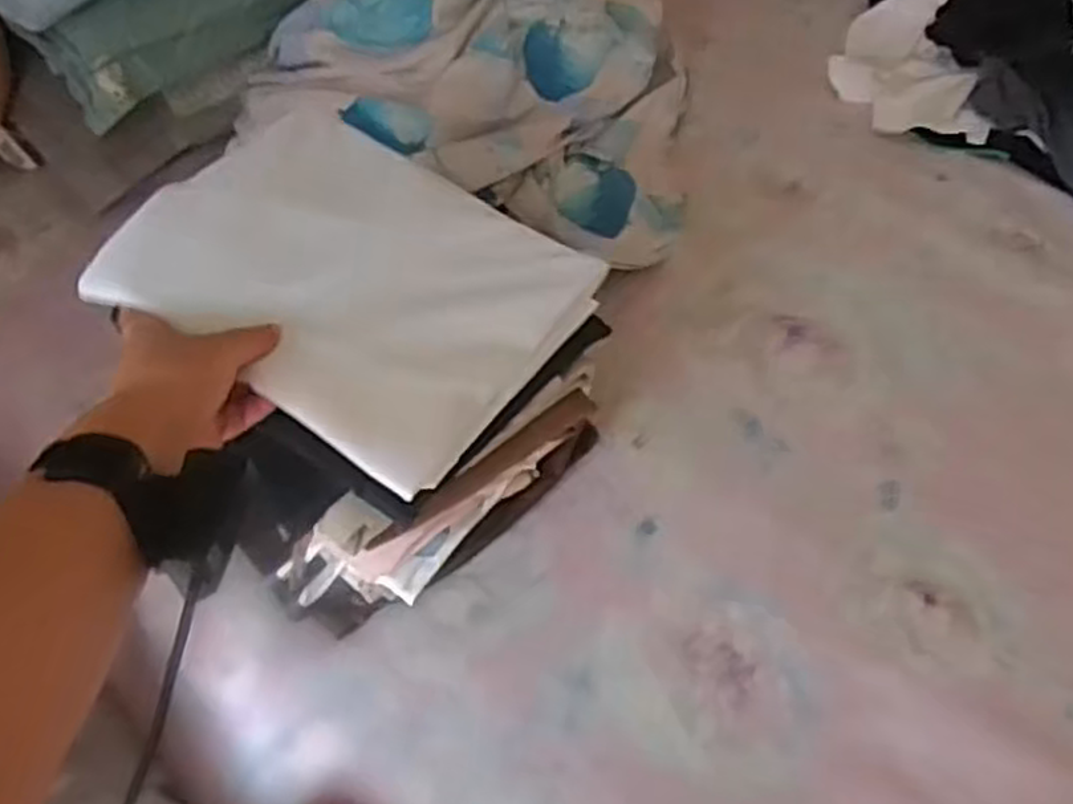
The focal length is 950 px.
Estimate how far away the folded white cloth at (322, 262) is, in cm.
66.0
